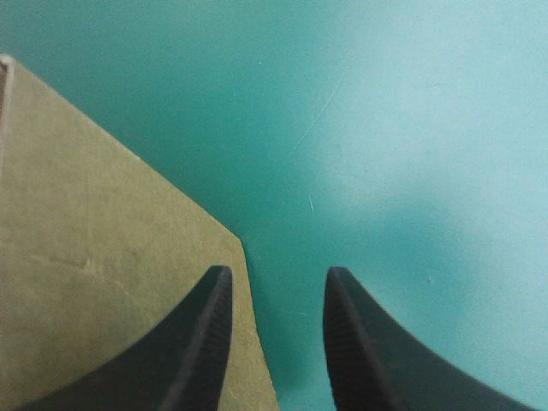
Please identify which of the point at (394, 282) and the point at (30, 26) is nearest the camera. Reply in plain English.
That's the point at (394, 282).
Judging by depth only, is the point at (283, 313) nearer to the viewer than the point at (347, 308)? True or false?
False.
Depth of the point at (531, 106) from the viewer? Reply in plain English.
It's roughly 21.6 cm from the lens.
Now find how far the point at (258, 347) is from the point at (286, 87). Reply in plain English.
Somewhere around 15.5 cm.
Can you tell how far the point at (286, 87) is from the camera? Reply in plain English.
Somewhere near 25.8 cm.
